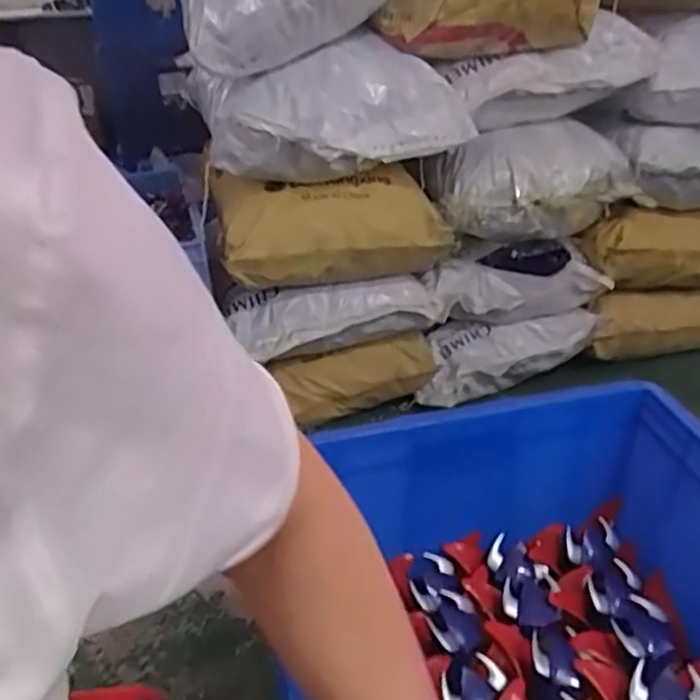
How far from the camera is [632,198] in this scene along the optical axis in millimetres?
1428

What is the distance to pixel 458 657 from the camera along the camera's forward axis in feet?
1.965

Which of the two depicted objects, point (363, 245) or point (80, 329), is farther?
point (363, 245)

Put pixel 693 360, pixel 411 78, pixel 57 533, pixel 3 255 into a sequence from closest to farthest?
pixel 3 255 < pixel 57 533 < pixel 411 78 < pixel 693 360

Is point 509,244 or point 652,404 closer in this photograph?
point 652,404

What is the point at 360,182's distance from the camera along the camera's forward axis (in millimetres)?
1267

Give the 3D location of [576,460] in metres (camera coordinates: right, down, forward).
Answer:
(0.228, 0.111, 0.676)

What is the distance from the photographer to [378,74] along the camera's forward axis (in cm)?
120.9

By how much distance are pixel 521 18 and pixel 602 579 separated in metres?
0.989

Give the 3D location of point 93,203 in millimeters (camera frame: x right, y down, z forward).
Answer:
(-60, -34, 157)

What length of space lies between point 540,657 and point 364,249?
31.06 inches

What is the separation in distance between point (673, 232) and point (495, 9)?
66.6cm

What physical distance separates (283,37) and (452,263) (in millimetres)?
597

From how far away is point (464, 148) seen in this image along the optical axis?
126.9 centimetres

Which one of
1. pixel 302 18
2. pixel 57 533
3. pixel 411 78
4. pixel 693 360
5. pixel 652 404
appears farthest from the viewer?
pixel 693 360

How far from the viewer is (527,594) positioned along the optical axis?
661 millimetres

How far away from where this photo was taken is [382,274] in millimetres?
1361

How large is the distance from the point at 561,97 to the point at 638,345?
62.2cm

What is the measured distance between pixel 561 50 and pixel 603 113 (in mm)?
247

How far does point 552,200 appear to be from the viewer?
1.352 meters

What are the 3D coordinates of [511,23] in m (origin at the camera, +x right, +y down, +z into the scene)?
(0.299, -0.604, 1.244)

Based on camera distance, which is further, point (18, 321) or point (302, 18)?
point (302, 18)

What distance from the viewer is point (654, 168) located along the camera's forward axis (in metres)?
1.359
